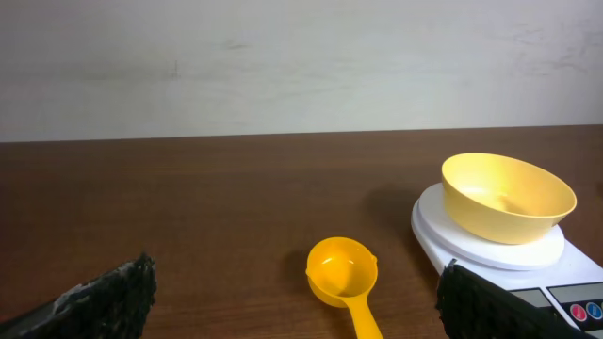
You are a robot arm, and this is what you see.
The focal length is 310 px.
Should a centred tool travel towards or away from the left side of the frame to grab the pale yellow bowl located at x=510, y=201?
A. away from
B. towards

A

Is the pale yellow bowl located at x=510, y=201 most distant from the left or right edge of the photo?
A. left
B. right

A

